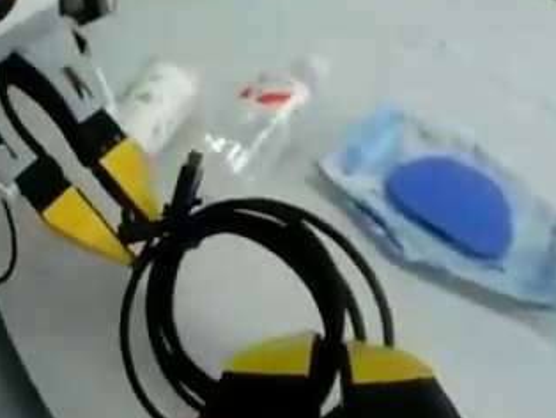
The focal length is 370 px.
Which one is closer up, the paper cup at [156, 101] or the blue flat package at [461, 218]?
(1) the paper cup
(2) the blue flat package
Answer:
2
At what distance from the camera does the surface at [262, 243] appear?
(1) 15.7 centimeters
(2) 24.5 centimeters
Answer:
1
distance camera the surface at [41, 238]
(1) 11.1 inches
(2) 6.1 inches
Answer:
1
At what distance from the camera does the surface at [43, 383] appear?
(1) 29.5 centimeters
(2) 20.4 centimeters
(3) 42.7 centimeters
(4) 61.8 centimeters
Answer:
2
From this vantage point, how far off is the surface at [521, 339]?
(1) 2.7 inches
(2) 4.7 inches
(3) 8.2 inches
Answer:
3
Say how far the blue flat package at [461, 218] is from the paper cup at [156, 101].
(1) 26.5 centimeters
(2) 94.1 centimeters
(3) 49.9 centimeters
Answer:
1
